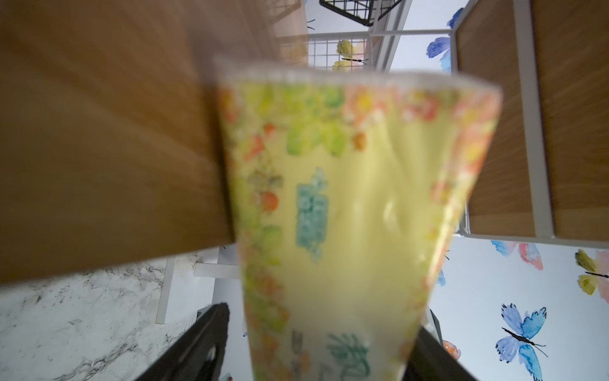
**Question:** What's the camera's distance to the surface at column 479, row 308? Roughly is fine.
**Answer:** 0.48 meters

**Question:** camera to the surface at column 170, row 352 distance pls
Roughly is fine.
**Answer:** 0.07 meters

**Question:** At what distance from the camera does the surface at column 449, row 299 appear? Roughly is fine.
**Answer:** 0.49 meters

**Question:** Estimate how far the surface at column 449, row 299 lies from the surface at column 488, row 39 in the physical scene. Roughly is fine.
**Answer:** 0.50 meters

